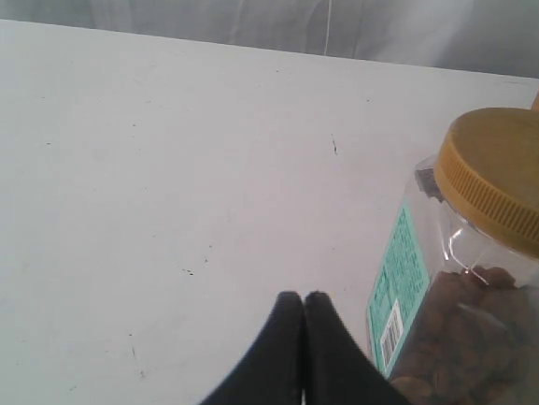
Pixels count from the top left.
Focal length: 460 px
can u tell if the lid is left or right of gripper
right
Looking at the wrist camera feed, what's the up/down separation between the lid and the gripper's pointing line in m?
0.020m up
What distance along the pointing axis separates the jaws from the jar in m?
approx. 0.060m
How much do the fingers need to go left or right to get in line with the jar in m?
0.073m right
